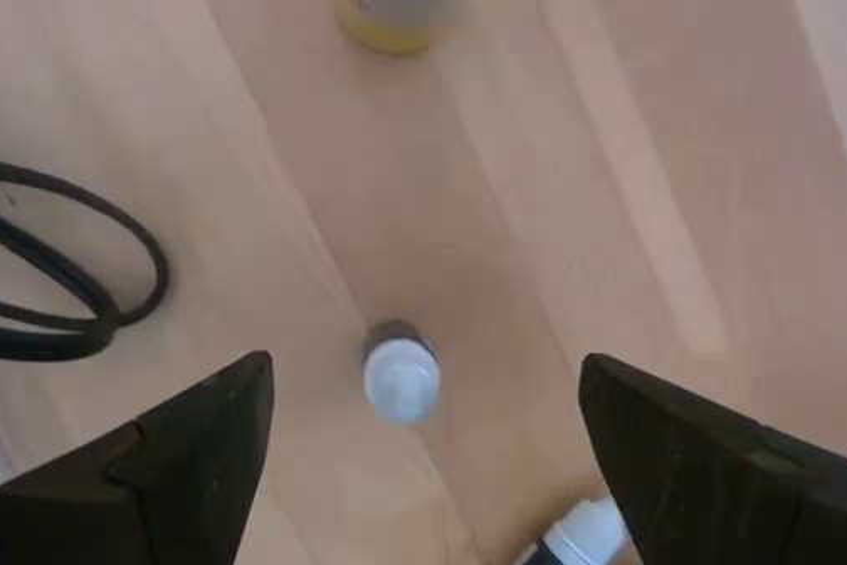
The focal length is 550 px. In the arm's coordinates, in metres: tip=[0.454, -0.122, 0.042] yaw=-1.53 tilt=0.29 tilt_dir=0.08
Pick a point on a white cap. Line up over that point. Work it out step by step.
White cap: pixel (400, 374)
Going straight down, the gripper lands at: (420, 380)
Offset right in the picture ≈ -0.005 m
Offset up in the picture ≈ 0.001 m
Picture right, in the arm's axes = (cos(yaw), sin(yaw)) = (cos(-1.53), sin(-1.53)) = (0.041, -0.999)
Picture up, in the arm's axes = (-sin(yaw), cos(yaw)) = (0.999, 0.041)
Move = offset right * picture right + offset up * picture up = -0.005 * (0.041, -0.999) + 0.001 * (0.999, 0.041) = (0.001, 0.005) m
Goal = tip + move = (0.454, -0.122) + (0.001, 0.005) = (0.455, -0.117) m
Distance to move = sqrt(0.001^2 + 0.005^2) = 0.005 m
Lined up already (within 0.02 m)? 0.005 < 0.02, so yes
